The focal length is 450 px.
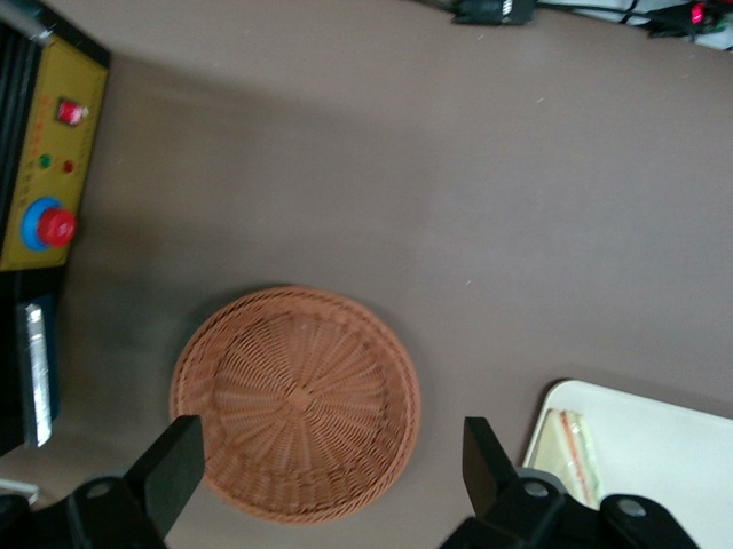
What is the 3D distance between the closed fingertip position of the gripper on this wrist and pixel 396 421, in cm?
39.8

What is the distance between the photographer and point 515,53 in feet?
1.708

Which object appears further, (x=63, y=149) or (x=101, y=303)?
(x=101, y=303)

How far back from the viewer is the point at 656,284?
21.93 inches

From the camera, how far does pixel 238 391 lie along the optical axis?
558 millimetres

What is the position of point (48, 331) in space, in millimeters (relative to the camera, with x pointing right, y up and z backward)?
(-358, -57, -493)

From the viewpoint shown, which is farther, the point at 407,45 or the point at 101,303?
the point at 101,303

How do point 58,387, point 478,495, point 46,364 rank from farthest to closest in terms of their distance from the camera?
point 58,387, point 46,364, point 478,495

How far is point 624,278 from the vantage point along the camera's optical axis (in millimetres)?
556

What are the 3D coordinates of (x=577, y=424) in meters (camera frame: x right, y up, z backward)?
(0.265, -0.184, -0.563)

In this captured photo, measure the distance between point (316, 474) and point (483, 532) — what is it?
533mm

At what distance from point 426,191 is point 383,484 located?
1.173 ft

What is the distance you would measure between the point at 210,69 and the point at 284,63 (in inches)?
3.47

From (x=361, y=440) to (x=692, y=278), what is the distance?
467mm

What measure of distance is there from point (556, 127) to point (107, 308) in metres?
0.597

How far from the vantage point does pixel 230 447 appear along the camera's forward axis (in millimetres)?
564

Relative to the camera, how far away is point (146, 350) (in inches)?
22.19

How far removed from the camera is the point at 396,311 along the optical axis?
0.559 meters

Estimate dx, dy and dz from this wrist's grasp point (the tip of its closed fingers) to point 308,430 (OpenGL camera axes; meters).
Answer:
(-0.065, -0.139, -0.401)

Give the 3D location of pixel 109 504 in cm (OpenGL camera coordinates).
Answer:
(-5.8, -5.0, -9.9)

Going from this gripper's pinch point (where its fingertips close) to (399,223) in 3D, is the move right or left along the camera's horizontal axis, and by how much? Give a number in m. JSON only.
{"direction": "right", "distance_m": 0.048}

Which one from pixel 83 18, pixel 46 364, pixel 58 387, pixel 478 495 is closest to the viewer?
pixel 478 495

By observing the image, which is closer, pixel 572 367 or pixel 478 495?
pixel 478 495

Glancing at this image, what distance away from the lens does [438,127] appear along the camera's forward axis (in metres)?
0.531

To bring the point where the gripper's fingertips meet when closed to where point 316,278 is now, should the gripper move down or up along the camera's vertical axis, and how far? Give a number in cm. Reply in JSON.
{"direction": "up", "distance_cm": 5.5}

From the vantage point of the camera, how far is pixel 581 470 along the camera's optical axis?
0.525 metres

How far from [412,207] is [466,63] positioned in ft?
0.589
